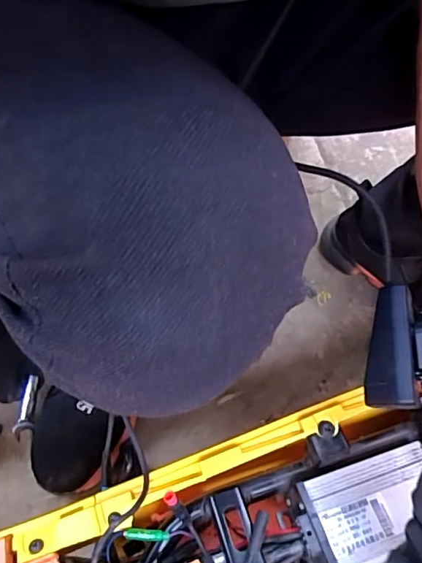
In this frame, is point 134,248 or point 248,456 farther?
point 248,456

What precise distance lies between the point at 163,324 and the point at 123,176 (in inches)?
1.80

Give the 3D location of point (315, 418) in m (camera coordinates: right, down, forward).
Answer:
(0.078, 0.103, 0.348)

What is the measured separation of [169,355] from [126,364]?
0.01 meters

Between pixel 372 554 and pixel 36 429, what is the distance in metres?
0.39

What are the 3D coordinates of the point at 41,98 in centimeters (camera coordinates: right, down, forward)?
(-6.0, -6.4, 18.3)

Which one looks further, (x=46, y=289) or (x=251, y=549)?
(x=251, y=549)

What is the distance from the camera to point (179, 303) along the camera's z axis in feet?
0.49

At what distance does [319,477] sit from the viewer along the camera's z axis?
1.080 ft

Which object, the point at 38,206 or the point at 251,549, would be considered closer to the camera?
the point at 38,206

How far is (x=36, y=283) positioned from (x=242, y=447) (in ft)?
0.75

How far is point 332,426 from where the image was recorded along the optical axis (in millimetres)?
343

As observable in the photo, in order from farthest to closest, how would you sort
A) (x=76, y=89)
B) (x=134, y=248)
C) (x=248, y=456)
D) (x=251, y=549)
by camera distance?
(x=248, y=456), (x=251, y=549), (x=76, y=89), (x=134, y=248)

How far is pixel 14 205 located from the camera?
0.17 metres

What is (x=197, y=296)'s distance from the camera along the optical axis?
152 mm

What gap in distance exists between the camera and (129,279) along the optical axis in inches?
5.80

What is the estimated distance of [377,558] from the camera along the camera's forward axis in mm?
294

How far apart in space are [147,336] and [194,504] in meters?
0.23

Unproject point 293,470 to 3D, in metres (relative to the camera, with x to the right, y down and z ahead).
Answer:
(0.062, 0.142, 0.346)

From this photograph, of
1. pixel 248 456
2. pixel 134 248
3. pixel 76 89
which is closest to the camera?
pixel 134 248

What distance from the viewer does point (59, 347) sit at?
0.528 ft

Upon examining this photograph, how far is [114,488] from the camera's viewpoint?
32.3cm

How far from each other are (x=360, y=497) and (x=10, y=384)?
382 mm
